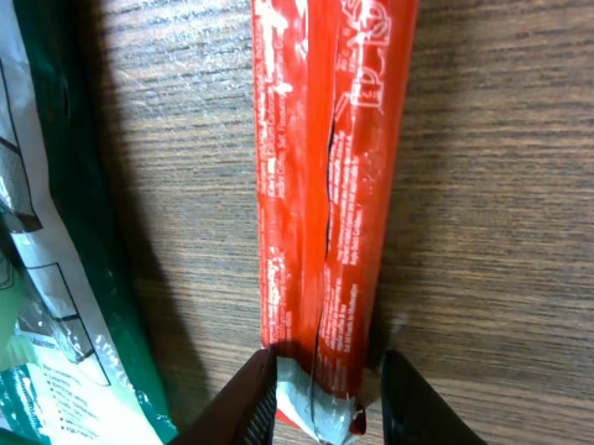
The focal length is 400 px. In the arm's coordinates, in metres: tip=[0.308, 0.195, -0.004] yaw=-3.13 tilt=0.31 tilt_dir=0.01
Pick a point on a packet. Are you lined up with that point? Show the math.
Packet: at (331, 43)
Spot straight below the gripper: (327, 368)
Offset right in the picture ≈ 0.001 m
Offset up in the picture ≈ 0.070 m
Picture right, in the arm's axes = (cos(yaw), sin(yaw)) = (cos(-3.13), sin(-3.13)) = (-1.000, -0.012)
Picture up, in the arm's axes = (-sin(yaw), cos(yaw)) = (0.012, -1.000)
Move = offset right × picture right + offset up × picture up = 0.001 × (-1.000, -0.012) + 0.070 × (0.012, -1.000) = (0.000, -0.070) m
Target = tip + move = (0.308, 0.195) + (0.000, -0.070) = (0.308, 0.125) m
Length of the move = √(0.000² + (-0.070)²) = 0.070 m
Lined up (within 0.02 m)? 0.070 ≥ 0.02, so no
